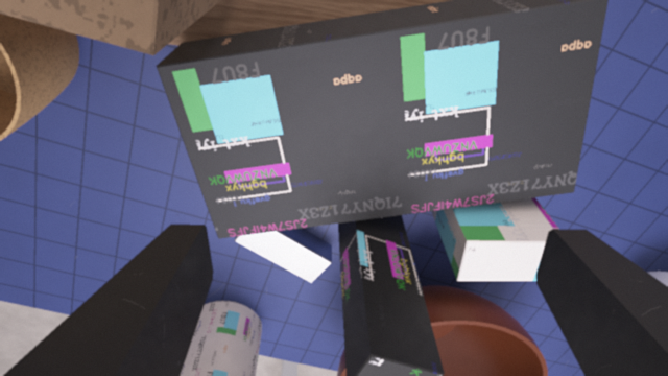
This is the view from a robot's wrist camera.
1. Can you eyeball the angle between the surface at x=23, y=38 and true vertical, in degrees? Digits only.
1
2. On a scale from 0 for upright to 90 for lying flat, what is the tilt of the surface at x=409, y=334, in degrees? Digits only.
0
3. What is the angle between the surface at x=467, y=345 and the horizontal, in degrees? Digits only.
45
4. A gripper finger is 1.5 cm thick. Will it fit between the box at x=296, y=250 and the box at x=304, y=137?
no
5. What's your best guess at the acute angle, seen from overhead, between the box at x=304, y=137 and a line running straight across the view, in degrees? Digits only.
8
